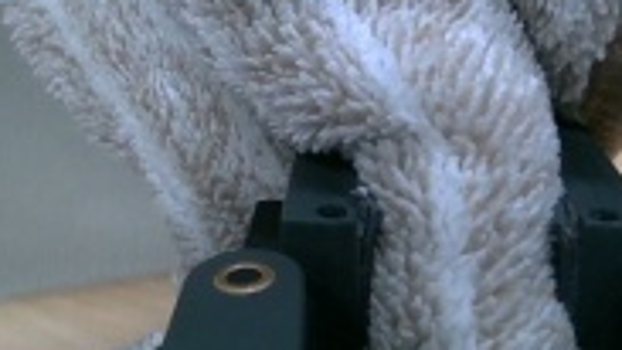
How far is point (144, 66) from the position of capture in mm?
100

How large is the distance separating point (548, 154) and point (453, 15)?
0.064ft

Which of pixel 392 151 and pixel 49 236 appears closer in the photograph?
pixel 392 151

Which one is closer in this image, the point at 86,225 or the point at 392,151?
the point at 392,151

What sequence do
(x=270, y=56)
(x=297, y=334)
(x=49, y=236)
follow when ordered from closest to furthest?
(x=297, y=334) < (x=270, y=56) < (x=49, y=236)

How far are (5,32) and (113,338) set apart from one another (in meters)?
0.124

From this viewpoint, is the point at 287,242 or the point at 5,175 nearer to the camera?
the point at 287,242

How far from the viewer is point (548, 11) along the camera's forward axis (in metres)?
0.087

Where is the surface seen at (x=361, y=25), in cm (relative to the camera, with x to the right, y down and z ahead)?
(0.6, -1.7, 8.4)

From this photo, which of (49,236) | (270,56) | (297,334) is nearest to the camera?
(297,334)

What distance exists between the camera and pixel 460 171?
0.267 ft

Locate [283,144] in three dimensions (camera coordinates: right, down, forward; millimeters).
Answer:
(-3, -4, 96)

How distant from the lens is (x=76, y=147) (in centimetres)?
22.0

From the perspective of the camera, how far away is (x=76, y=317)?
185 mm

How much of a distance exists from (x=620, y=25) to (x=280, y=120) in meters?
0.043

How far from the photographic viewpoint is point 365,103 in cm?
8.4

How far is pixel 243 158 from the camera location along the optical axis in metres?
0.099

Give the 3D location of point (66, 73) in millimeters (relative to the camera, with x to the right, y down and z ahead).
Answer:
(-35, -15, 109)

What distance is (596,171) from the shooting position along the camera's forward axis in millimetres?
86

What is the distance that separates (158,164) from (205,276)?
0.113 ft

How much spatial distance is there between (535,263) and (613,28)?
0.100 feet

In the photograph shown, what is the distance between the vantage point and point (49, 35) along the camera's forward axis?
106 millimetres
